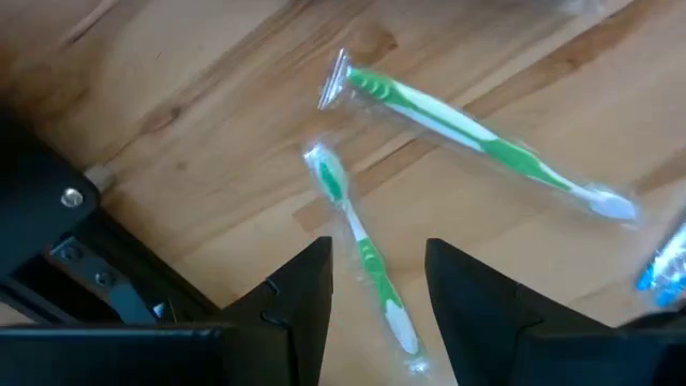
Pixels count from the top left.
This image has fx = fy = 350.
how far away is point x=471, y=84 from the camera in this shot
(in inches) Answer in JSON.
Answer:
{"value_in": 6.7}
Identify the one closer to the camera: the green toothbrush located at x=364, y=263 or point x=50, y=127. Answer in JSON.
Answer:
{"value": "point x=50, y=127"}
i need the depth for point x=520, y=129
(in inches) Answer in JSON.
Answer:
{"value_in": 7.2}
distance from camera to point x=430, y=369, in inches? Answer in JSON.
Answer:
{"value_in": 10.6}
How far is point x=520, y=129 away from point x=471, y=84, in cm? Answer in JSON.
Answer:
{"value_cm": 4.0}
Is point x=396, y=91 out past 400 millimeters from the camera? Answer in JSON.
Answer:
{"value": false}
